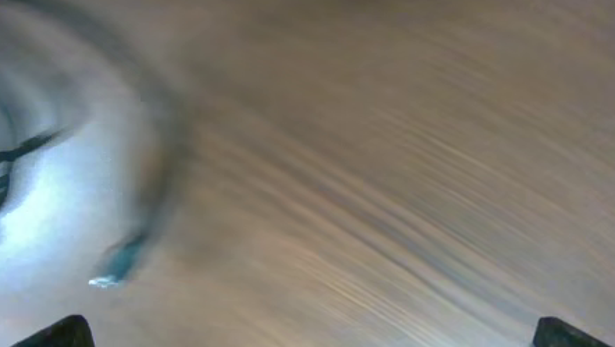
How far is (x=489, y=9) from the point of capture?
23.5cm

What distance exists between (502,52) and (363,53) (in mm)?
73

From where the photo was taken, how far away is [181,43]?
280mm

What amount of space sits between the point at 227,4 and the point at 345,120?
0.103 metres

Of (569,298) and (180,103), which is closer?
(569,298)

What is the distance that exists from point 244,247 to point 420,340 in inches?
4.38

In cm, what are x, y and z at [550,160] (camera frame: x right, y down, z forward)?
(12.3, -0.6, 22.6)

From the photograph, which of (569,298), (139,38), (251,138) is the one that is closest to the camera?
(569,298)

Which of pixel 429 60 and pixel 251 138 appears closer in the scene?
pixel 429 60

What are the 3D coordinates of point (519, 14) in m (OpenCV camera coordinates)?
(0.110, -0.083, 0.232)

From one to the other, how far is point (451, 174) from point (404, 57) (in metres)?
0.069

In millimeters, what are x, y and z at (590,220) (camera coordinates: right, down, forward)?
(141, 23, 221)

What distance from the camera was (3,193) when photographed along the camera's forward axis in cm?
31.1

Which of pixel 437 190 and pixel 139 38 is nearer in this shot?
pixel 437 190

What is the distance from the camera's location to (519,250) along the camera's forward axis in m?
0.229

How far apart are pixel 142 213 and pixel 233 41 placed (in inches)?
4.74

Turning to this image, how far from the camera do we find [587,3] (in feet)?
0.733

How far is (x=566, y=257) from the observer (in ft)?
0.731

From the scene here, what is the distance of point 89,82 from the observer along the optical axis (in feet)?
0.971

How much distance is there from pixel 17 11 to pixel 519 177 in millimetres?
340

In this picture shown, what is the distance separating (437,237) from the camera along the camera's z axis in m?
0.239

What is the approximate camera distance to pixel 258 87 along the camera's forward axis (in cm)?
26.7

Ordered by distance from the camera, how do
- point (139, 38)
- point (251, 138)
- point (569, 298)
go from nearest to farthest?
point (569, 298) → point (251, 138) → point (139, 38)
